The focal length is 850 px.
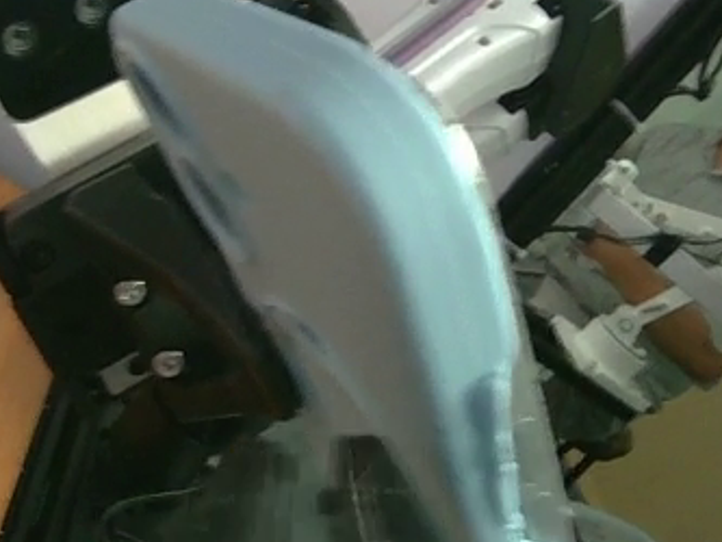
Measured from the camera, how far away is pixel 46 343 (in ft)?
0.716

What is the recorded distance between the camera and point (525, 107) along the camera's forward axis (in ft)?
1.516

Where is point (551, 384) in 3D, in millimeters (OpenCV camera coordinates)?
(315, 186, 1467)

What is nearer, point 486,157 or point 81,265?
point 81,265

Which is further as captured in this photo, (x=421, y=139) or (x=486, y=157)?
(x=486, y=157)

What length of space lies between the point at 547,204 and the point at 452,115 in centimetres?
43.5

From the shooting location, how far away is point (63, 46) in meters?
0.193

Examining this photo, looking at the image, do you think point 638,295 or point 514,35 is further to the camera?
point 638,295

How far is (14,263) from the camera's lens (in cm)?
20.4

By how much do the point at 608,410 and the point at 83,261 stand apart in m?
1.449

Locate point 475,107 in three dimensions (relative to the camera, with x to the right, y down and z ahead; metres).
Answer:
(0.056, -0.081, 0.418)

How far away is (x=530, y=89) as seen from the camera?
1.488 ft

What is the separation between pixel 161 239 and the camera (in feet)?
0.581

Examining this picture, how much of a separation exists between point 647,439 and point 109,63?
3737 millimetres

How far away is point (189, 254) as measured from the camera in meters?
0.172

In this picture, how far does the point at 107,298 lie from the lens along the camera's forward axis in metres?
0.213

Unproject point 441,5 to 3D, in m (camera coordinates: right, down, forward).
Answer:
(0.039, -0.129, 0.406)

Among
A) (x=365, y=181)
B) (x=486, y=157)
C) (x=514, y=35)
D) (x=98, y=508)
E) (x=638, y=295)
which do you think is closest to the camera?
(x=365, y=181)

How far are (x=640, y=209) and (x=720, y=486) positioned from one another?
3.004 metres

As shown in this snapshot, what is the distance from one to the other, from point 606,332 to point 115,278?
1.395 m

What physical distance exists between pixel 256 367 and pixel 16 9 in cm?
10.0

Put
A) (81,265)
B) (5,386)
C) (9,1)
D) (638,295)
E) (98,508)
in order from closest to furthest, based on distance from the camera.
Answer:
1. (9,1)
2. (81,265)
3. (98,508)
4. (5,386)
5. (638,295)

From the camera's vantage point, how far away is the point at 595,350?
4.883ft
